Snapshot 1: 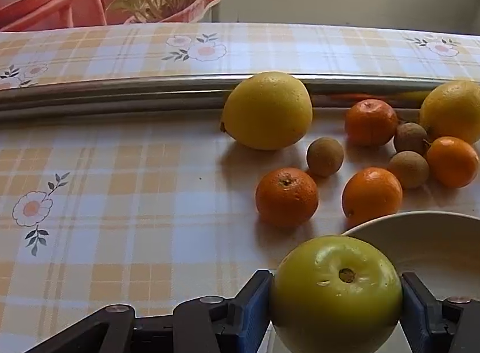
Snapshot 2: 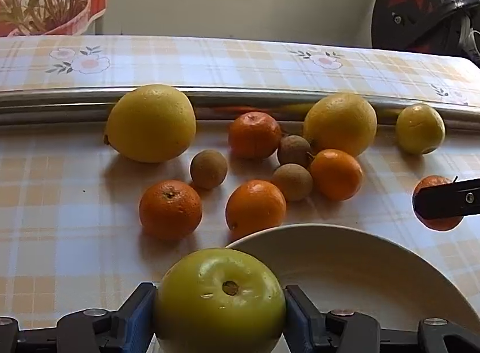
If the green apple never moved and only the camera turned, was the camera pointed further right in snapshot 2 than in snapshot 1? yes
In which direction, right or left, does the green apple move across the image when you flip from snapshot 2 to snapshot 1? right
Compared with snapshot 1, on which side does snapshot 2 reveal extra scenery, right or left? right
